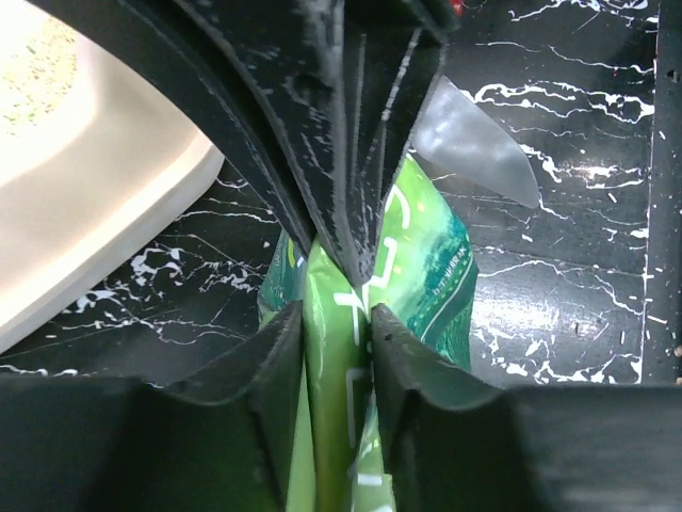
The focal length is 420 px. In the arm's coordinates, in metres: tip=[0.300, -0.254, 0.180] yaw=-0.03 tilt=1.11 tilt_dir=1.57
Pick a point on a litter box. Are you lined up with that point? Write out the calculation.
Litter box: pixel (96, 204)
Spot straight below the gripper: (337, 313)
Error right in the image ≈ -0.150 m
Error up in the image ≈ 0.072 m
Image right, in the arm's axes = (cos(yaw), sin(yaw)) = (cos(-0.03), sin(-0.03)) = (1.000, -0.030)
Image up, in the arm's axes = (-sin(yaw), cos(yaw)) = (0.030, 1.000)
Move = error right × image right + error up × image up = -0.150 × (1.000, -0.030) + 0.072 × (0.030, 1.000) = (-0.148, 0.076) m
Target = tip + move = (0.300, -0.254) + (-0.148, 0.076) = (0.152, -0.178) m
Length of the move = √((-0.148)² + 0.076²) = 0.166 m
Lined up (within 0.02 m)? 0.166 ≥ 0.02, so no
